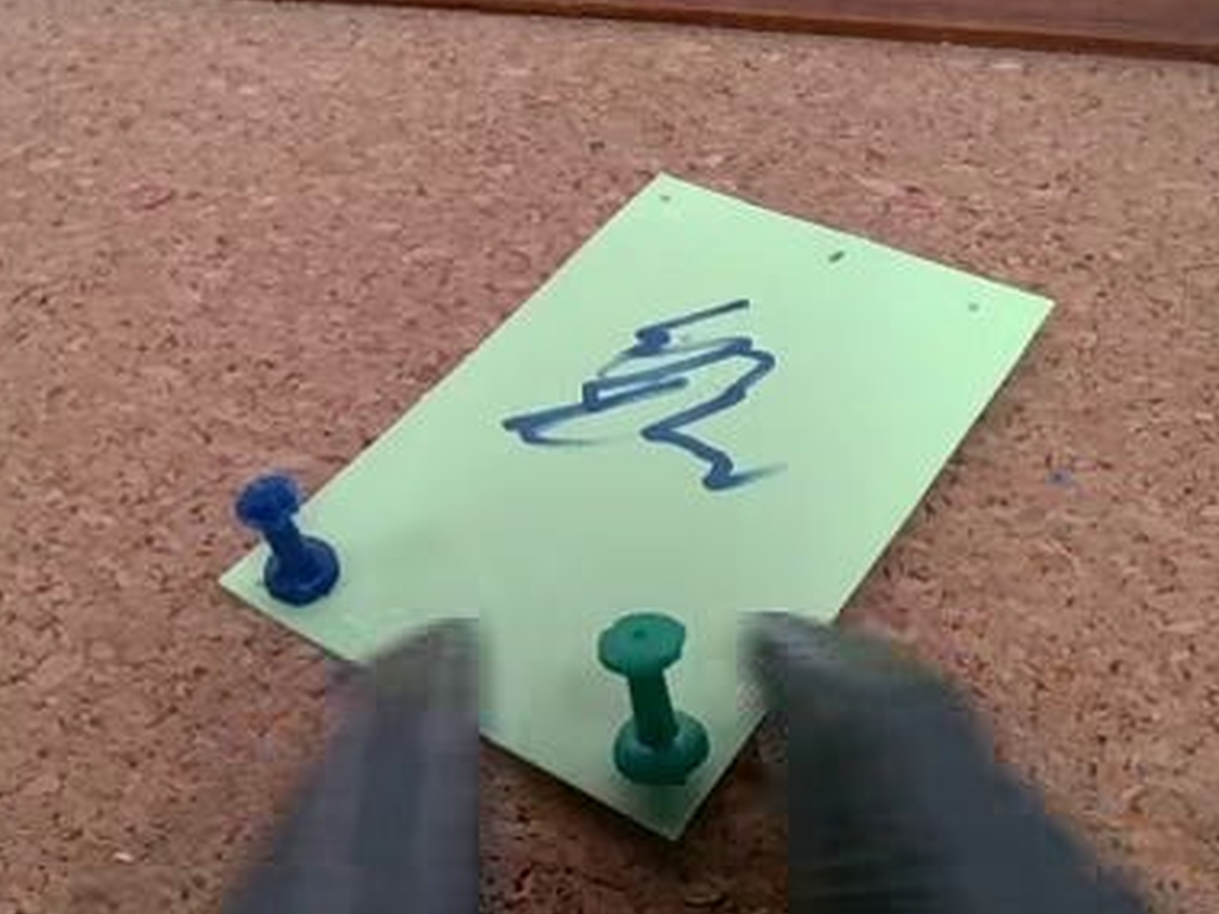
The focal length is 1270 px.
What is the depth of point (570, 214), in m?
0.155
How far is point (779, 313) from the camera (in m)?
0.139
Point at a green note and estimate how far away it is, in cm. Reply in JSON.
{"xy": [696, 432], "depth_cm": 13.0}
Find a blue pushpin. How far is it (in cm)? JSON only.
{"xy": [303, 568], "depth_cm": 12.1}
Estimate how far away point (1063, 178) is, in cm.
14.9
